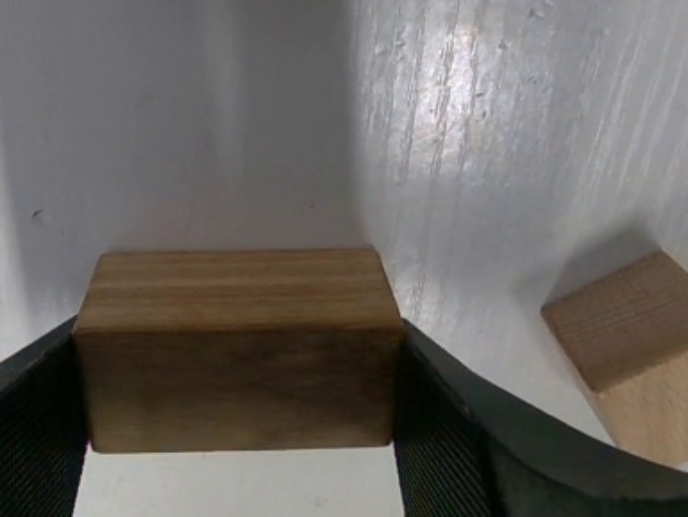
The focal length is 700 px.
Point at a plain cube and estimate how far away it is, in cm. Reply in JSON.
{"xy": [213, 351], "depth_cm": 12.6}
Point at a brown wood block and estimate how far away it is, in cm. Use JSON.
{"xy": [662, 358], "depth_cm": 13.2}
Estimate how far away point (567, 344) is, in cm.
14.8
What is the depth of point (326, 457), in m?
0.179
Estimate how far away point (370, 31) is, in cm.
12.8
